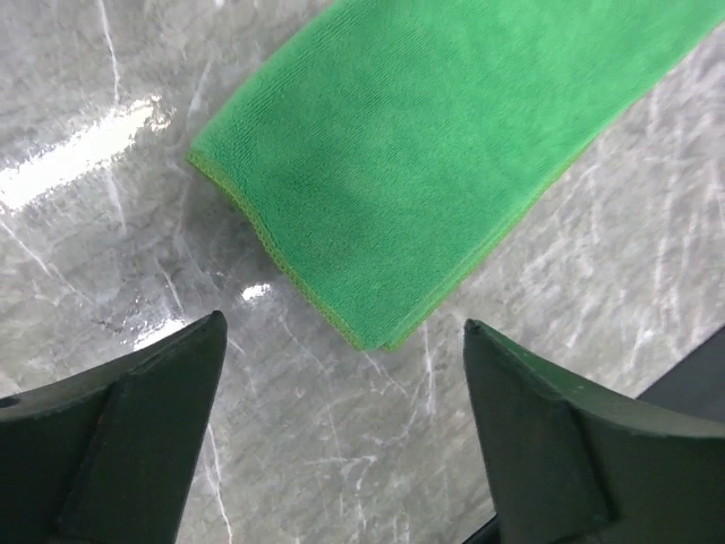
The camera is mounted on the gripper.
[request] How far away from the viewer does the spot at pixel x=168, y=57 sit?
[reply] The spot at pixel x=168, y=57 sits 0.181 m from the camera.
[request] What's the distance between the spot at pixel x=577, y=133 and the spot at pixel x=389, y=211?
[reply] From the spot at pixel x=577, y=133 to the spot at pixel x=389, y=211 it is 0.126 m.
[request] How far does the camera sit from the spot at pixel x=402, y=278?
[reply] The camera sees the spot at pixel x=402, y=278 at a depth of 0.239 m.
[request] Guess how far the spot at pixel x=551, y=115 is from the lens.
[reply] The range from the camera to the spot at pixel x=551, y=115 is 0.247 m.
